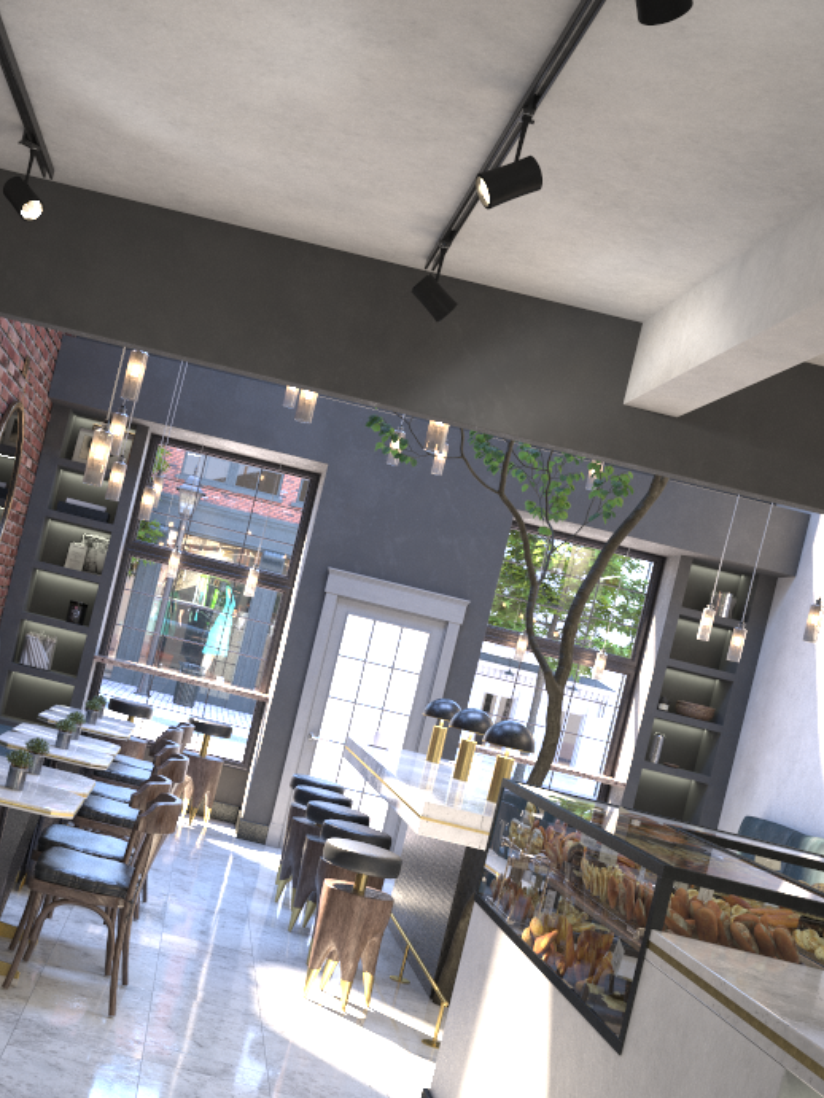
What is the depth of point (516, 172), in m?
3.323
